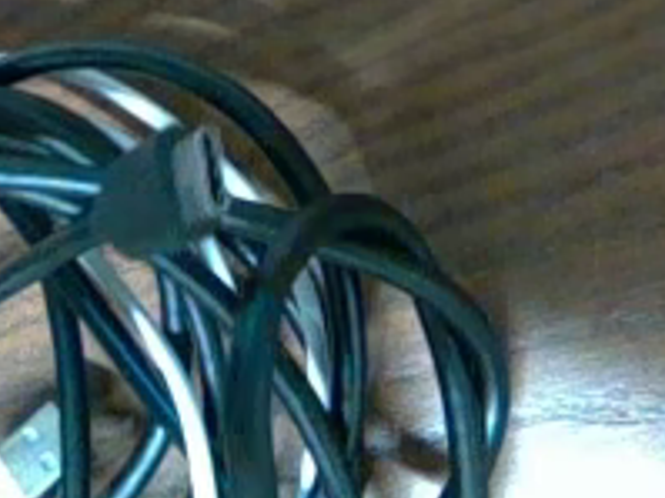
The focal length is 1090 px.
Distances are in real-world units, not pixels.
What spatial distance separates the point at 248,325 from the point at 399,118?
0.05 metres

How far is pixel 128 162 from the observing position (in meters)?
0.13

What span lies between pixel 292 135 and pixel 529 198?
0.03 metres

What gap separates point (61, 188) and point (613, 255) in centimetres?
7.2

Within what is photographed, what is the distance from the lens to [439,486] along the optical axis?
161 millimetres

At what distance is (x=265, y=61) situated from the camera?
16.3 cm

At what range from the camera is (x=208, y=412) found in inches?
6.00

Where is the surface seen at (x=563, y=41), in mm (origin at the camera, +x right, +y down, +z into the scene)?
(29, -27, 153)

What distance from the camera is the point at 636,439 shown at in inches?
6.07

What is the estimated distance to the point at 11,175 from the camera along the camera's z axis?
0.457 feet

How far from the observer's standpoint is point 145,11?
0.546 feet

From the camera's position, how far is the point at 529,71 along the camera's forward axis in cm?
15.4

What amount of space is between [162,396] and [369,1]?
0.207ft

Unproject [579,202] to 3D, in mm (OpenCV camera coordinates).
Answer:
(31, -6, 154)

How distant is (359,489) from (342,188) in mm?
42

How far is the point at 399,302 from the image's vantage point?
0.526 feet

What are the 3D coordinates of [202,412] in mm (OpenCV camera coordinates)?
(-18, 23, 152)
